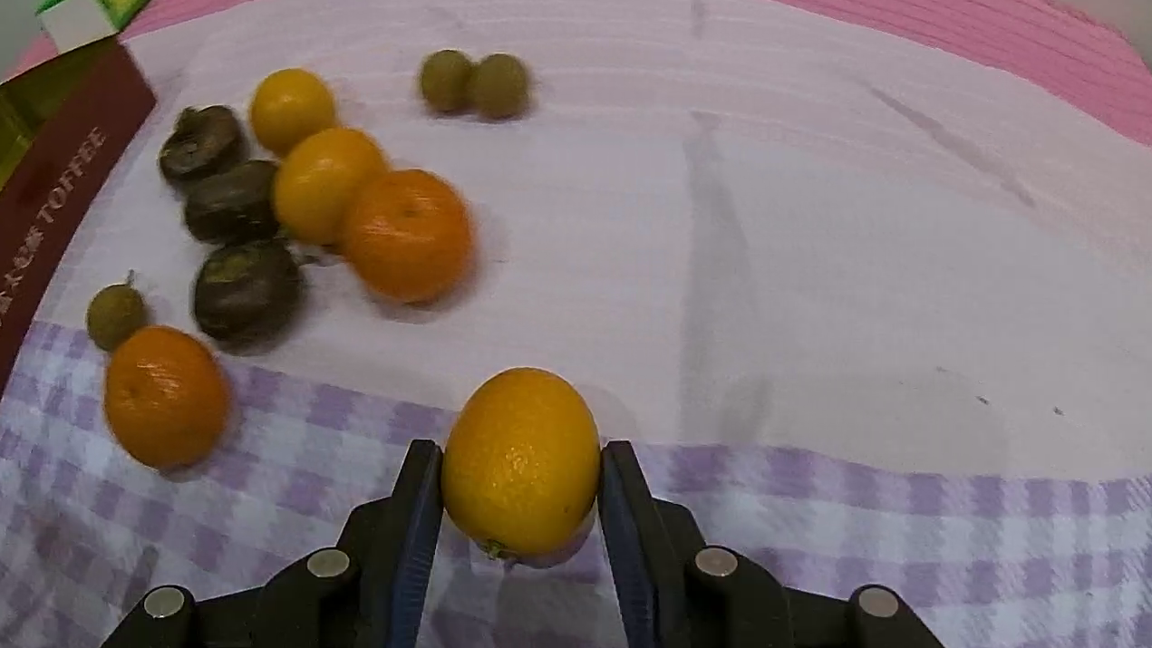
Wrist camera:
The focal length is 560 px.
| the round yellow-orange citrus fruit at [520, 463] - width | 3.2 cm |
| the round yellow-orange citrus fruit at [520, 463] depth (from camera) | 10.4 cm |
